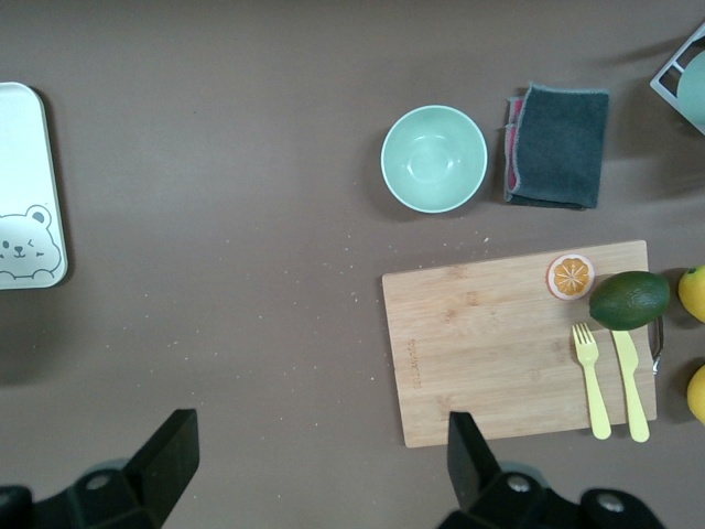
From this vantage point, how far off is the surface at [241, 376]?
(A) 590 mm
(B) 345 mm
(C) 201 mm
A
Is the camera more than 400 mm away from the surface at [72, 314]?
(A) Yes
(B) No
A
Report the depth value at the surface at [442, 285].
(A) 257 mm
(B) 541 mm
(C) 1138 mm
(D) 2393 mm
B
Report the depth value at the surface at [53, 132].
(A) 561 mm
(B) 1084 mm
A
the depth at the surface at [477, 40]?
(A) 516 mm
(B) 237 mm
(C) 1125 mm
(D) 109 mm
A
Say the depth of the surface at [292, 306].
(A) 573 mm
(B) 1312 mm
(C) 867 mm
A
